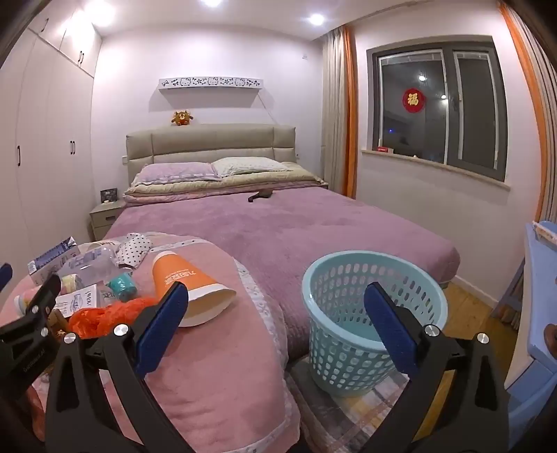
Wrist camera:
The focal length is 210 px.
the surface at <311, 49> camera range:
86 in.
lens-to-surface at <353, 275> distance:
18 in.
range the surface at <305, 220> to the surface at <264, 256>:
17 in.
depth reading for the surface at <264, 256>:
30 in.
